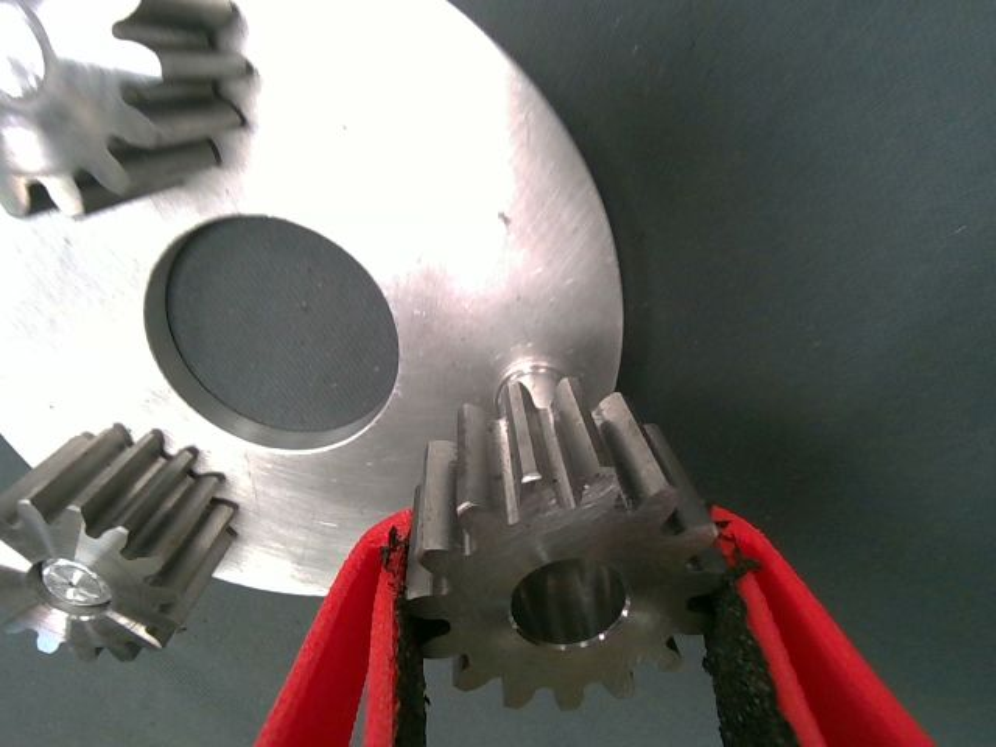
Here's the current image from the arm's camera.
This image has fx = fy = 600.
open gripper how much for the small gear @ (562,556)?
approximately 4.0 cm
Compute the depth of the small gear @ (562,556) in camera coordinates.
approximately 7.4 cm
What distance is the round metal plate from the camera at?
approximately 10.3 cm
